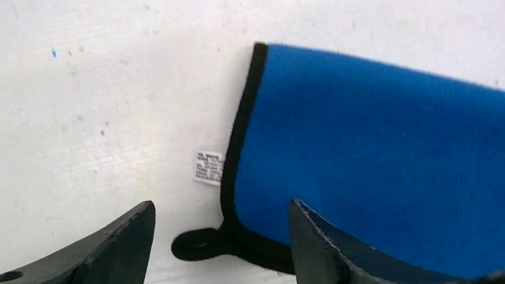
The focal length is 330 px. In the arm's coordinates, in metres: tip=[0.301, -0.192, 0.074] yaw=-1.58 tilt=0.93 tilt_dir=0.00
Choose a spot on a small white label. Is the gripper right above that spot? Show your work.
Small white label: at (209, 162)
Going straight down, the gripper lands at: (226, 200)
Gap right in the picture ≈ -0.011 m
Gap up in the picture ≈ 0.023 m
Picture right, in the arm's axes = (cos(yaw), sin(yaw)) = (cos(-1.58), sin(-1.58)) = (-0.009, -1.000)
Picture up, in the arm's axes = (-sin(yaw), cos(yaw)) = (1.000, -0.009)
Move = gap right × picture right + gap up × picture up = -0.011 × (-0.009, -1.000) + 0.023 × (1.000, -0.009) = (0.023, 0.011) m
Goal = tip + move = (0.301, -0.192) + (0.023, 0.011) = (0.324, -0.181) m
Distance to move = √(0.023² + 0.011²) = 0.025 m
Lined up (within 0.02 m)? 0.025 ≥ 0.02, so no
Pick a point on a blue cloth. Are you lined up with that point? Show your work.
Blue cloth: at (393, 150)
Going straight down, the gripper lands at: (226, 200)
Gap right in the picture ≈ 0.102 m
Gap up in the picture ≈ 0.030 m
Picture right, in the arm's axes = (cos(yaw), sin(yaw)) = (cos(-1.58), sin(-1.58)) = (-0.009, -1.000)
Picture up, in the arm's axes = (-sin(yaw), cos(yaw)) = (1.000, -0.009)
Move = gap right × picture right + gap up × picture up = 0.102 × (-0.009, -1.000) + 0.030 × (1.000, -0.009) = (0.029, -0.102) m
Goal = tip + move = (0.301, -0.192) + (0.029, -0.102) = (0.330, -0.294) m
Distance to move = √(0.029² + (-0.102)²) = 0.106 m
Lined up (within 0.02 m)? 0.106 ≥ 0.02, so no
